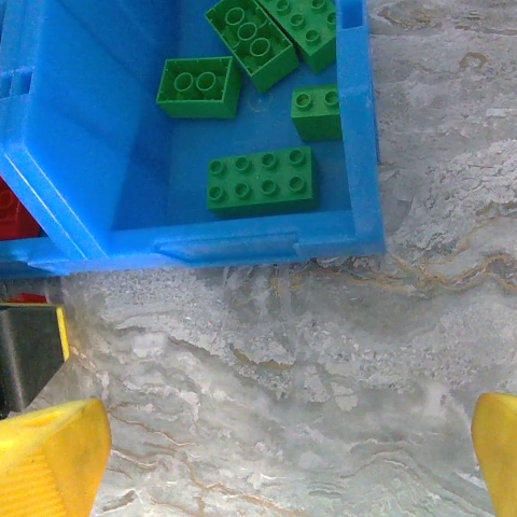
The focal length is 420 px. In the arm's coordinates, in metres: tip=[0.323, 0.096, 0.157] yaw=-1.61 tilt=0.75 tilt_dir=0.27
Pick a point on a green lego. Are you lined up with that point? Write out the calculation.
Green lego: at (271, 182)
Where the gripper would land if it went straight down: (363, 391)
Gap right in the picture ~ -0.040 m
Gap up in the picture ~ 0.114 m
Picture right, in the arm's axes = (cos(yaw), sin(yaw)) = (cos(-1.61), sin(-1.61)) = (-0.039, -0.999)
Picture up, in the arm's axes = (-sin(yaw), cos(yaw)) = (0.999, -0.039)
Move = gap right * picture right + gap up * picture up = -0.040 * (-0.039, -0.999) + 0.114 * (0.999, -0.039) = (0.115, 0.036) m
Goal = tip + move = (0.323, 0.096) + (0.115, 0.036) = (0.438, 0.132) m
Distance to move = sqrt(0.115**2 + 0.036**2) = 0.121 m
Lined up (within 0.02 m)? 0.121 >= 0.02, so no
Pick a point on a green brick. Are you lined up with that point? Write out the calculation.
Green brick: at (253, 37)
Where the gripper would land if it went straight down: (363, 391)
Gap right in the picture ~ -0.050 m
Gap up in the picture ~ 0.212 m
Picture right, in the arm's axes = (cos(yaw), sin(yaw)) = (cos(-1.61), sin(-1.61)) = (-0.039, -0.999)
Picture up, in the arm's axes = (-sin(yaw), cos(yaw)) = (0.999, -0.039)
Move = gap right * picture right + gap up * picture up = -0.050 * (-0.039, -0.999) + 0.212 * (0.999, -0.039) = (0.214, 0.042) m
Goal = tip + move = (0.323, 0.096) + (0.214, 0.042) = (0.537, 0.138) m
Distance to move = sqrt(0.214**2 + 0.042**2) = 0.218 m
Lined up (within 0.02 m)? 0.218 >= 0.02, so no
